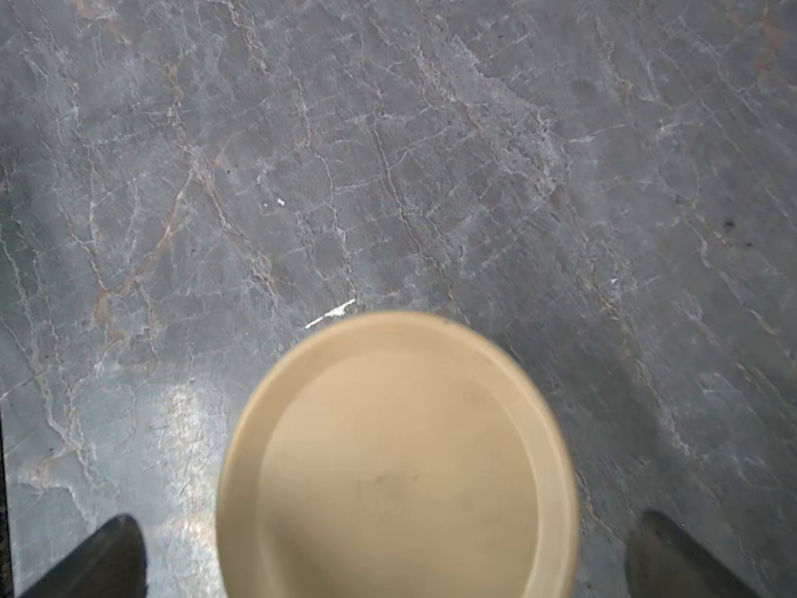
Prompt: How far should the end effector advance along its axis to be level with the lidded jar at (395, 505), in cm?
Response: 1.3 centimetres.

